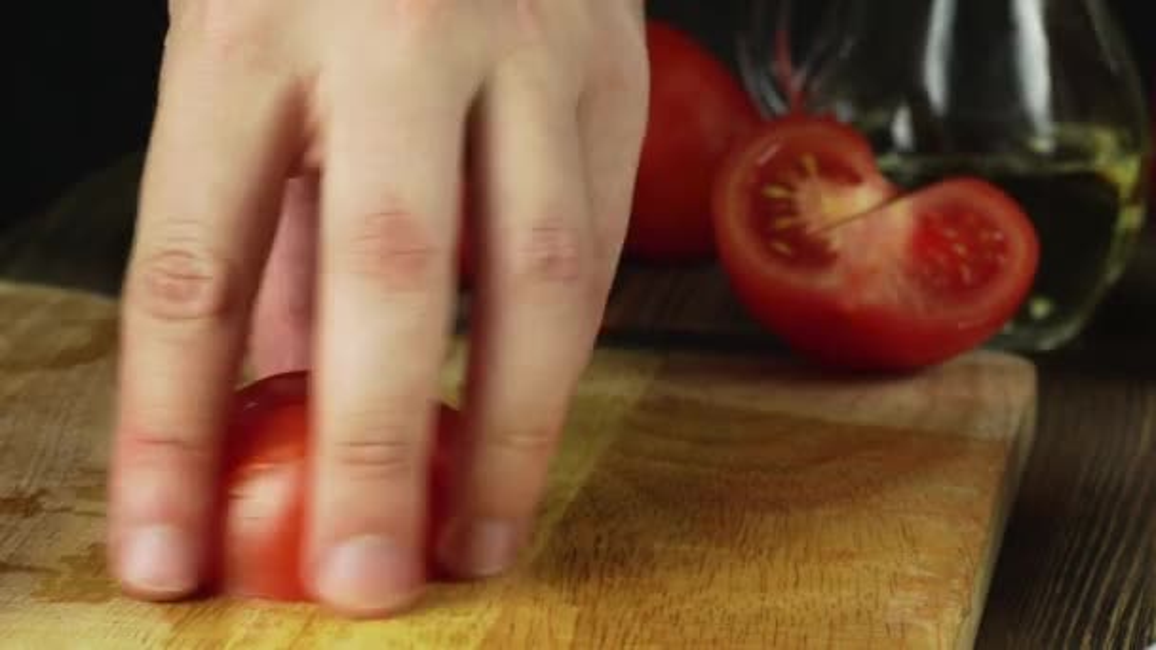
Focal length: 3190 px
[request] Out of the point at column 797, row 472 and the whole tomato located at column 683, row 147, which one is the farther away?
[reply] whole tomato located at column 683, row 147
[request] Out of the point at column 478, row 417 and the sliced tomato half located at column 866, row 249, which one is the farther away?
[reply] sliced tomato half located at column 866, row 249
[request] Out of the point at column 352, row 310 and the point at column 634, row 295, which one is the farther away?
[reply] point at column 634, row 295
